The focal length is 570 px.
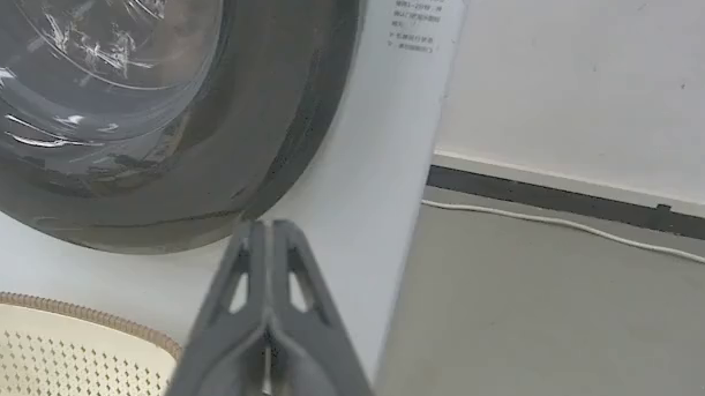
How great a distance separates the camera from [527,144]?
3.291 feet

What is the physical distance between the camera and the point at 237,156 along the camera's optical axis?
408mm

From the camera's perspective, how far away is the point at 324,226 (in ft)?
1.585

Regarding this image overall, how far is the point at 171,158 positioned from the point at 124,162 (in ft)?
0.170

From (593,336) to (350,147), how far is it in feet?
1.853

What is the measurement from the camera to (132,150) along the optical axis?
45.3 cm

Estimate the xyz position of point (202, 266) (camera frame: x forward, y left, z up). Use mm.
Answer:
(540, 148, -68)

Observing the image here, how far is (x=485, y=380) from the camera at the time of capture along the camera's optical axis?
745 millimetres

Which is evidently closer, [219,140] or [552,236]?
[219,140]

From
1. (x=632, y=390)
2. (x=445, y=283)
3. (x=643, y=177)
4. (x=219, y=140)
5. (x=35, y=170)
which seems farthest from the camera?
(x=643, y=177)

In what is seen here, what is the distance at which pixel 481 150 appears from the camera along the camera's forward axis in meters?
1.026

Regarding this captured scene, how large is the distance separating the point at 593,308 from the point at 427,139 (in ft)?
1.908

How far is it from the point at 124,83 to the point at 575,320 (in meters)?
0.692

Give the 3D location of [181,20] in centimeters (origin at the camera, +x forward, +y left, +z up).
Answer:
(44.6, 13.9, 14.6)

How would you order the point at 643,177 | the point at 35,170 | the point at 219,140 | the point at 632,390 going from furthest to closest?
the point at 643,177, the point at 632,390, the point at 35,170, the point at 219,140

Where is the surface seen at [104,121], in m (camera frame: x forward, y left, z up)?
(0.500, 0.232, 0.072)

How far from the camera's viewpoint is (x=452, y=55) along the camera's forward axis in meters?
0.384

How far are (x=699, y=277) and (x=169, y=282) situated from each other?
82.7 centimetres

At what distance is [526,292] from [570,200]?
0.231 metres

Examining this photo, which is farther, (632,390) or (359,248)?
(632,390)

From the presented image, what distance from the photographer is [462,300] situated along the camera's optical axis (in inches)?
33.61

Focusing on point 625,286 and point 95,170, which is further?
point 625,286

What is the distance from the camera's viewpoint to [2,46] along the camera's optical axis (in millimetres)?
492
